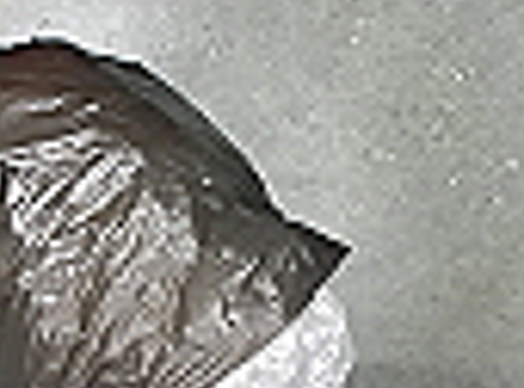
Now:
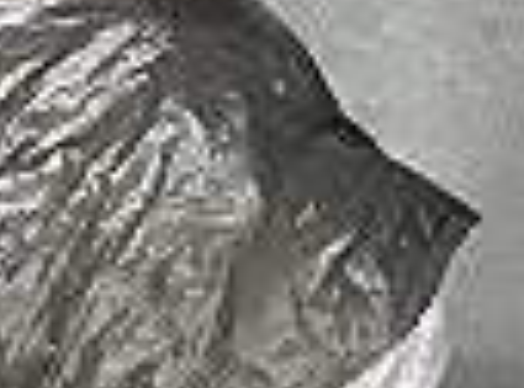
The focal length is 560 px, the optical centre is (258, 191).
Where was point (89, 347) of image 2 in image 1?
[103, 333]
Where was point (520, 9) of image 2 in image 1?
[415, 97]
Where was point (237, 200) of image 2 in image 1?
[184, 247]
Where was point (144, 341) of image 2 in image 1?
[135, 329]
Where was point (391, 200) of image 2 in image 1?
[280, 242]
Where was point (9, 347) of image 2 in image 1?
[57, 335]
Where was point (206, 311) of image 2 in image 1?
[169, 311]
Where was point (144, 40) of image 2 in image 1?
[128, 160]
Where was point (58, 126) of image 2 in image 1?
[83, 211]
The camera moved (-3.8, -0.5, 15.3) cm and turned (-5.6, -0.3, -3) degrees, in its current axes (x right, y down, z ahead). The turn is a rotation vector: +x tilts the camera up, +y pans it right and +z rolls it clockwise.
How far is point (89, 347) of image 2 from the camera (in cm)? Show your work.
Same point in image 1: (103, 333)
Lens distortion: small
With the camera's turn undone = (103, 333) rotated by (5.6, 0.3, 3) degrees = (103, 268)
Parallax in y = 268 − 347 = -79 px
Pixels from centre = 268 − 191 = 77 px
Depth = (focal length × move down − pixels from centre × move ahead) / parallax = (560 × (-0.5) − 77 × 15.3) / (-79) = (-280 − 1178.1) / (-79) = -1458.1 / (-79) = 18.5 cm
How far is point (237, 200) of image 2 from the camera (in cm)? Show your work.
Same point in image 1: (184, 247)
Lens distortion: small
With the camera's turn undone = (184, 247) rotated by (5.6, 0.3, 3) degrees = (186, 188)
Parallax in x = 186 − 237 = -51 px
Pixels from centre = 186 − 258 = -72 px
Depth = (focal length × move right − pixels from centre × move ahead) / parallax = (560 × (-3.8) − (-72) × 15.3) / (-51) = (-2128 − (-1101.6)) / (-51) = -1026.4 / (-51) = 20.1 cm
